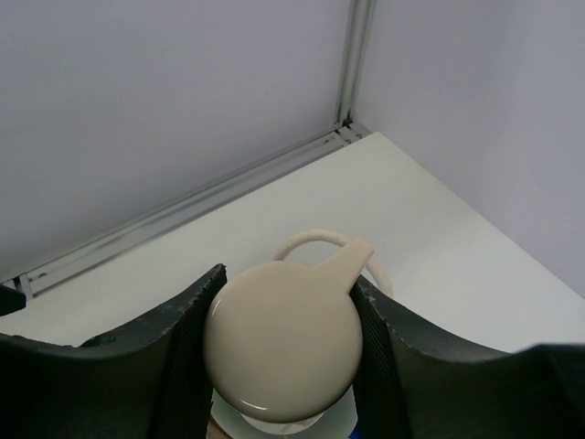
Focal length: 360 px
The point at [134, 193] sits 604 mm from the camera.
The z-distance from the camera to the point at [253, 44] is 537 mm.
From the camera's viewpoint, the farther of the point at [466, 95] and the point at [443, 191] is the point at [443, 191].
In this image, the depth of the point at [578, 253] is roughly 493 mm.
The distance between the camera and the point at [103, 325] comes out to 470 mm.
